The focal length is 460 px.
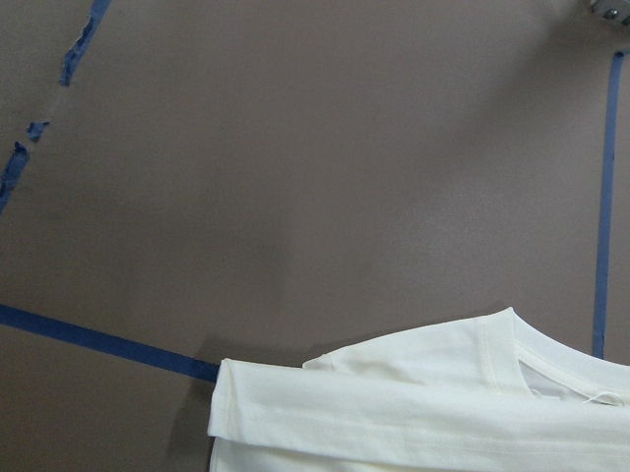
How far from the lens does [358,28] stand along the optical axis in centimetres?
34.7

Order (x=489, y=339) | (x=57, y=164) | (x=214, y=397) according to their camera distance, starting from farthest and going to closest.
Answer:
(x=489, y=339)
(x=57, y=164)
(x=214, y=397)

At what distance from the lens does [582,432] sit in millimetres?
287

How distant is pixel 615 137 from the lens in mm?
370

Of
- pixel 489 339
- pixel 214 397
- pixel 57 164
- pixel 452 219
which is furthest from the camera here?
pixel 452 219

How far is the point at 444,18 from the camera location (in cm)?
36.7

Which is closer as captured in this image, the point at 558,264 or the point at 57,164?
the point at 57,164

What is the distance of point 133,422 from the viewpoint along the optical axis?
9.73 inches

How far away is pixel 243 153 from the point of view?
0.302 metres

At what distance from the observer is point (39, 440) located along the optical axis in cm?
23.7

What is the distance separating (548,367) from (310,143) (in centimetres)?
21.6

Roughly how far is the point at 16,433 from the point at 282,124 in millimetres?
236

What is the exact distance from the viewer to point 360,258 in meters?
0.298

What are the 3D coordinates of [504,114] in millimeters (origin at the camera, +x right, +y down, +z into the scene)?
(146, -96, 353)

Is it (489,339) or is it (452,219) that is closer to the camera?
(489,339)

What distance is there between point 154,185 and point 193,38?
11.2 cm

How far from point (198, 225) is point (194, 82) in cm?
10.1

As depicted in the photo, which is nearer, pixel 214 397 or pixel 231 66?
pixel 214 397

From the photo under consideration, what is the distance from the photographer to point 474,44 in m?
0.366

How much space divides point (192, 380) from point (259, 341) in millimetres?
43

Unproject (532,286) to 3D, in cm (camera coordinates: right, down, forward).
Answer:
(15.0, 3.3, 31.7)

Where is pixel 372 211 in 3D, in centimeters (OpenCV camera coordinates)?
(3.8, -1.8, 30.8)

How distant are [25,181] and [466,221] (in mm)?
282
